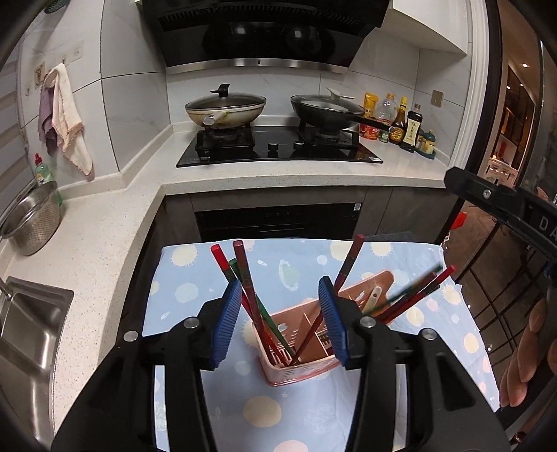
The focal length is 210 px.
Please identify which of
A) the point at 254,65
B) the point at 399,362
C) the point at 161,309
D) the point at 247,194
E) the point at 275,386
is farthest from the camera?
the point at 254,65

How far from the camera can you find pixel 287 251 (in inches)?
17.65

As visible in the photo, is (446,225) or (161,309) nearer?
(161,309)

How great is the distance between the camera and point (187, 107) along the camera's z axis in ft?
2.18

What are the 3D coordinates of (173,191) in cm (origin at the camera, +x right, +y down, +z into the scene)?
(-31.3, -10.3, 57.7)

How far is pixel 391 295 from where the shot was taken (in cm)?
38.2

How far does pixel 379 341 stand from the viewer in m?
0.06

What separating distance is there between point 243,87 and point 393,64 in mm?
892

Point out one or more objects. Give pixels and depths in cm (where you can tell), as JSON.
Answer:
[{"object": "pale spoon", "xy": [373, 297], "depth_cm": 27.6}, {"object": "steel colander", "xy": [33, 219]}, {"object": "green chopstick", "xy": [415, 283]}, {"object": "blue spotted cloth", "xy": [185, 278], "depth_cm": 38.7}]

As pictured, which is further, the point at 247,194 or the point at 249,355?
the point at 247,194

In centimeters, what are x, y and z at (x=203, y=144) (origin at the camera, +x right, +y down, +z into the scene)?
(-28.6, -30.8, 74.0)

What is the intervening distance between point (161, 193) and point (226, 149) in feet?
0.99

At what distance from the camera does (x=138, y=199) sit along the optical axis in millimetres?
492

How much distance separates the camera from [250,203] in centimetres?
67.0

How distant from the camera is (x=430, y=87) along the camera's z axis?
82.6 cm

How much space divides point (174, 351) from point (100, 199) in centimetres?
69.2

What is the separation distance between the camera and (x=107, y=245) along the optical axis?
35.9 centimetres

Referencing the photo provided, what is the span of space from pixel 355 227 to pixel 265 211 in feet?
1.25
